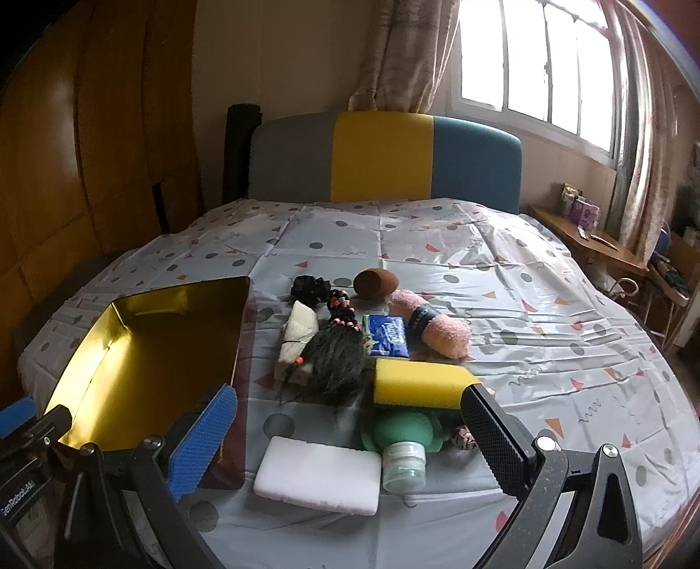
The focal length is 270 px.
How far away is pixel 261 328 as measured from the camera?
35.0 cm

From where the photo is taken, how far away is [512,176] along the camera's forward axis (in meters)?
0.804

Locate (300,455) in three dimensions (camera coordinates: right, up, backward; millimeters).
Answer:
(-39, -123, -193)

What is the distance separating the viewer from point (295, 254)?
540 millimetres

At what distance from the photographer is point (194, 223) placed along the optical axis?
2.697 feet

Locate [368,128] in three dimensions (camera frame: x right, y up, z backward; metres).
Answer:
(0.076, 0.664, -0.853)

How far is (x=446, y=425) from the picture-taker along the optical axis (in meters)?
0.227

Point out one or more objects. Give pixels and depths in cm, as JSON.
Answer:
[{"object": "green bottle", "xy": [400, 442], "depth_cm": 19.5}]

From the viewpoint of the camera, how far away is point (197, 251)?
0.568 m

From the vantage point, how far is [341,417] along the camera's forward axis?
24.7 cm

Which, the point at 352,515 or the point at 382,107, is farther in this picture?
the point at 382,107

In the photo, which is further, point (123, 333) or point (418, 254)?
point (418, 254)

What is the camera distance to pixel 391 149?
86.2 centimetres

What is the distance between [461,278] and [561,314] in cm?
21.4

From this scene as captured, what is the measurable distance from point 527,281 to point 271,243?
0.562 m

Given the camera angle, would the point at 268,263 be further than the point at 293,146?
No

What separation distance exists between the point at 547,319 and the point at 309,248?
495mm

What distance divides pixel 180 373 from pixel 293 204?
692 mm
